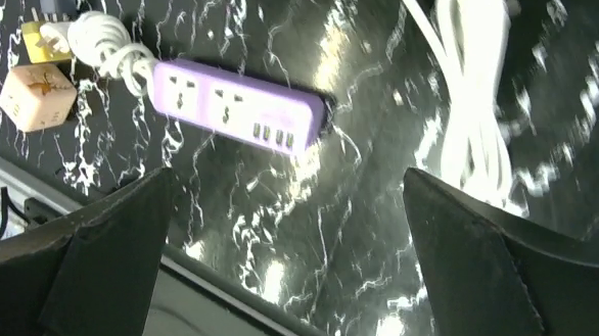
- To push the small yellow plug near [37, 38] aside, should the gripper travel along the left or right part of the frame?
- left
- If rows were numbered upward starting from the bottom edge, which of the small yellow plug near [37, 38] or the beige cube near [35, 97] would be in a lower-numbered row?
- the beige cube
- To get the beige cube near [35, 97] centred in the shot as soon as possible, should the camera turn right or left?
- left
